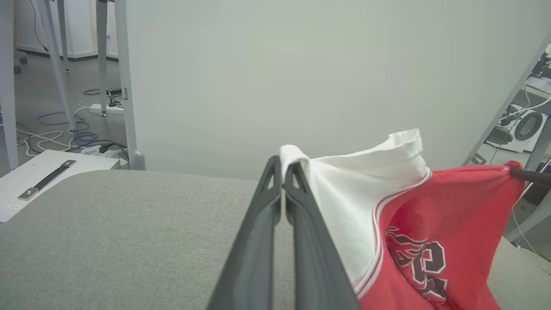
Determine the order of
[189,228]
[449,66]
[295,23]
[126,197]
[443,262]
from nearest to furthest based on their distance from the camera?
[443,262]
[189,228]
[126,197]
[295,23]
[449,66]

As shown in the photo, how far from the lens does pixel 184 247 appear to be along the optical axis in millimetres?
318

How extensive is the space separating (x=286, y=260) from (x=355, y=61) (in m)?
0.54

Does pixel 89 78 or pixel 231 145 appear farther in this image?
pixel 89 78

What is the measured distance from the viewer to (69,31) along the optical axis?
2059 millimetres

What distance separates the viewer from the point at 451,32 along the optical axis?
0.56 meters

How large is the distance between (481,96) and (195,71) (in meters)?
0.90

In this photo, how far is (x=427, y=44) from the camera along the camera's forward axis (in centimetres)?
57.5

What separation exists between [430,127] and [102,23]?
161.6 cm

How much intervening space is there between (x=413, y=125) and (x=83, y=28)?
10.576 feet

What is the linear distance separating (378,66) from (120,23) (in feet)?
2.32

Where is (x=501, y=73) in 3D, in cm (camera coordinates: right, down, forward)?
(70.2, -23.0, 61.6)

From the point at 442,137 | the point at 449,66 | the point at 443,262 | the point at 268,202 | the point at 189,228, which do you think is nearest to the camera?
the point at 268,202

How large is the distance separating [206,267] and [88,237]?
0.616ft

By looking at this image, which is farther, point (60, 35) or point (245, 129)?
point (60, 35)

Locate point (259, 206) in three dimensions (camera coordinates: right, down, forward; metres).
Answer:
(-0.006, 0.021, 0.074)

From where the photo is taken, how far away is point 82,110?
1.39 meters

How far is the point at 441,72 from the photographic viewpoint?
24.09 inches

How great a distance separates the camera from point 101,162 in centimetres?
75.6

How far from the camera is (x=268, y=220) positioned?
0.231 ft

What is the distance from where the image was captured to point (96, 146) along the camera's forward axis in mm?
1053

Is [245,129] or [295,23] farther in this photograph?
[245,129]

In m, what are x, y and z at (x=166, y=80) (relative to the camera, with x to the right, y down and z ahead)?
(-0.317, -0.195, 0.605)
